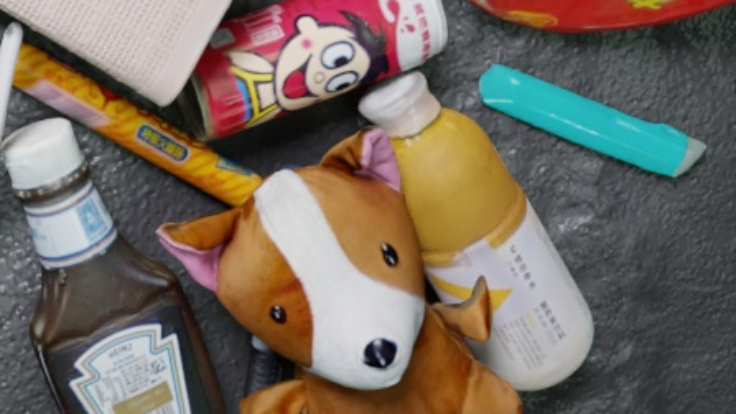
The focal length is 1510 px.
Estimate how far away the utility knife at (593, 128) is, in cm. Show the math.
Opposite edges: (478, 82), (696, 162)
Actual size across the view ≈ 12.9 cm
Size in the image = √((696 − 478)² + (162 − 82)²) = 232 px
Depth = focal length × actual size ÷ size in the image = 1510 × 12.9 ÷ 232 = 84.0 cm
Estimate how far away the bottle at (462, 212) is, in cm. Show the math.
Opposite edges: (387, 80), (561, 382)
Actual size across the view ≈ 18.4 cm
Size in the image = √((561 − 387)² + (382 − 80)²) = 349 px
Depth = focal length × actual size ÷ size in the image = 1510 × 18.4 ÷ 349 = 79.6 cm
